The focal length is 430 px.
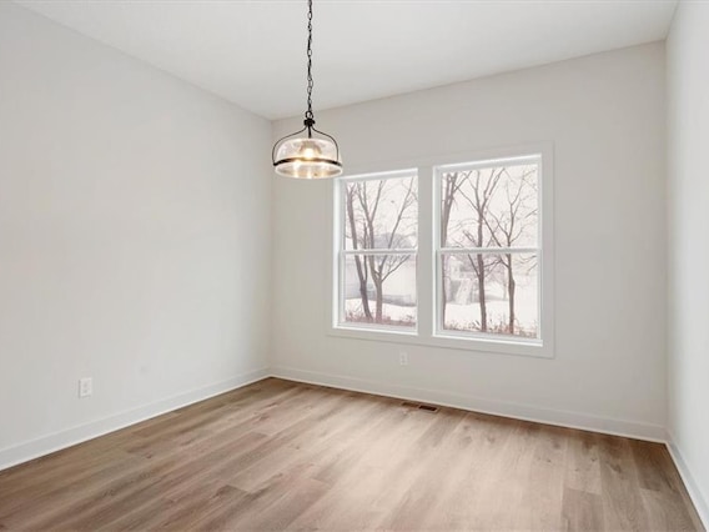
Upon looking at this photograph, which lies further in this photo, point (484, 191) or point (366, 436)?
point (484, 191)

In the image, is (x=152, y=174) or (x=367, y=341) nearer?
(x=152, y=174)

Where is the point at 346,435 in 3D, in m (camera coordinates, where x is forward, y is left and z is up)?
(3.21, 0.06, -1.27)

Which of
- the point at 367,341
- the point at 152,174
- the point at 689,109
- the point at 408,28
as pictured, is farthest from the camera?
the point at 367,341

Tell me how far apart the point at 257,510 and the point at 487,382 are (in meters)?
2.23

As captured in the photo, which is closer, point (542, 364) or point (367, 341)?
point (542, 364)

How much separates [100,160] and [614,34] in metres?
3.84

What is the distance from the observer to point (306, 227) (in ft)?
15.4

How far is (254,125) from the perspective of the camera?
4658 millimetres

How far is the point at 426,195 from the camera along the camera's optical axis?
4.03m

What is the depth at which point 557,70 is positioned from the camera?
137 inches

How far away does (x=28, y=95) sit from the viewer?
277 cm

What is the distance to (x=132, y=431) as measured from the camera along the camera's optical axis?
3247 mm

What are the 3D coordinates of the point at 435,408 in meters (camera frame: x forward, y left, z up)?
(3.79, -0.71, -1.26)

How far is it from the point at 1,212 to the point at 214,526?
2257 millimetres

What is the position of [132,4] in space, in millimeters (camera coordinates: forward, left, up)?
(2743, 1424, 1680)

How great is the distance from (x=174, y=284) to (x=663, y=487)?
3758 mm

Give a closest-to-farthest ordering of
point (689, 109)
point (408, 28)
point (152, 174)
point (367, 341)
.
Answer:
point (689, 109), point (408, 28), point (152, 174), point (367, 341)

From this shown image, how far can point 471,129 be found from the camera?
12.5ft

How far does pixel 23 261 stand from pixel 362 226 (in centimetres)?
288

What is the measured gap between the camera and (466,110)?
384 cm

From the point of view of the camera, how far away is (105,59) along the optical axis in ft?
10.6

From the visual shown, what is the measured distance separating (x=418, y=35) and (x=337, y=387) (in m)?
3.27
